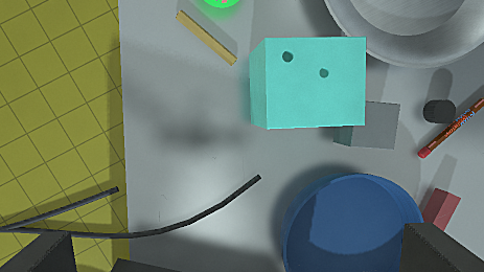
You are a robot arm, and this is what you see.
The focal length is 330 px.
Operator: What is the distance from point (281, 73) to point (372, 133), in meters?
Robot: 0.108 m.
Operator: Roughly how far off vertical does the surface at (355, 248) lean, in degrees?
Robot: 90 deg.
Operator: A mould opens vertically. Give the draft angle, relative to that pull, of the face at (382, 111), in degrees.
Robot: 90 deg.
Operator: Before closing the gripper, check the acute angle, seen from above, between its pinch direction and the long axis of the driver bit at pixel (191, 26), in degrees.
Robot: 41 deg.
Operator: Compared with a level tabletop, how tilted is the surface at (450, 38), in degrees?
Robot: 31 deg.
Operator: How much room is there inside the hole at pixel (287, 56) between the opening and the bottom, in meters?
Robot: 0.007 m.
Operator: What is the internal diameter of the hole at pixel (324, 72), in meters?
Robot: 0.007 m.
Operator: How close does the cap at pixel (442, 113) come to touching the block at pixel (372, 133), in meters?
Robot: 0.049 m.
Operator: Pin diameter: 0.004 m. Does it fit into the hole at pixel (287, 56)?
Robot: Yes.
